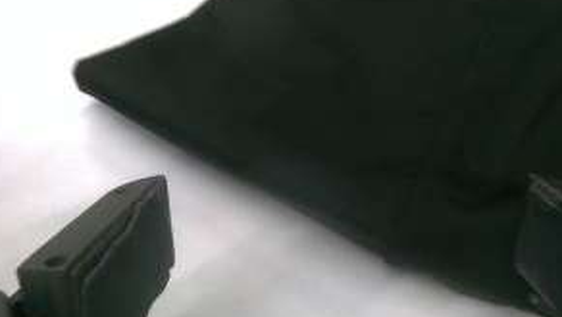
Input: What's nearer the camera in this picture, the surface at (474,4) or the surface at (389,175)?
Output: surface at (389,175)
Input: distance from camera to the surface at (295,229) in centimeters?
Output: 13.4
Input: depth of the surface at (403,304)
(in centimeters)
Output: 12.3
